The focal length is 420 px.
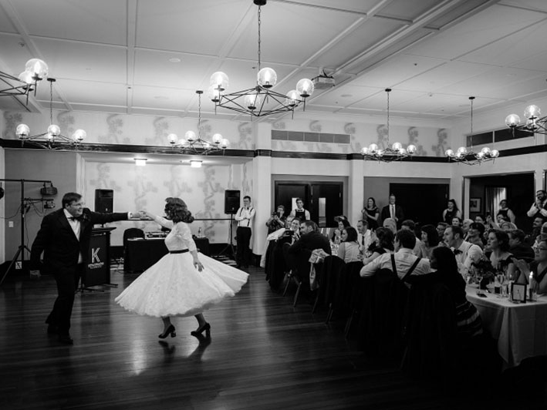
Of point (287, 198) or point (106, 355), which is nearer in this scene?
point (106, 355)

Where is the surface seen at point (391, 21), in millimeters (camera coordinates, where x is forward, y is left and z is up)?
(5226, -1460, 2265)

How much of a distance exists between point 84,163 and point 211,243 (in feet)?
13.5

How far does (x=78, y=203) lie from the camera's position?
17.0ft

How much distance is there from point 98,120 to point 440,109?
8.58 metres

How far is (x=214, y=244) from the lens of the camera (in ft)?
41.6

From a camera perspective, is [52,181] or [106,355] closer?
[106,355]

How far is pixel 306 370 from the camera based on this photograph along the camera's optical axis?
13.9 ft

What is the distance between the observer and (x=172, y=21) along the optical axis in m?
5.33

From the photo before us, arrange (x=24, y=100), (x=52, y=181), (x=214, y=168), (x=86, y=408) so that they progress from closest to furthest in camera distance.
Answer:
(x=86, y=408) → (x=24, y=100) → (x=52, y=181) → (x=214, y=168)

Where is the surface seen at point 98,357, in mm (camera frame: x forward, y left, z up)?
(4547, 1872, -1637)

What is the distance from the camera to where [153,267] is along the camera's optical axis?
5263 mm

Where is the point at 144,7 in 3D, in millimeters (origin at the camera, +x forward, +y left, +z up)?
(4934, 1496, 2299)

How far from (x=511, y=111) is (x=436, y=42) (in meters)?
5.63

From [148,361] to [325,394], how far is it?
6.26ft

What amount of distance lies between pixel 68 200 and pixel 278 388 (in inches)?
130

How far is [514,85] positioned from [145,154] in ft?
28.0

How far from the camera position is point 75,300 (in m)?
7.18

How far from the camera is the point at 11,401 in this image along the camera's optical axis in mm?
3565

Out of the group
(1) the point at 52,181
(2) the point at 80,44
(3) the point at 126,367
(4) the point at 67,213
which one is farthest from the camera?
(1) the point at 52,181

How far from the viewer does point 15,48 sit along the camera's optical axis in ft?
20.4

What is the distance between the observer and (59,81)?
7.92m

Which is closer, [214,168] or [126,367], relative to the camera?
[126,367]
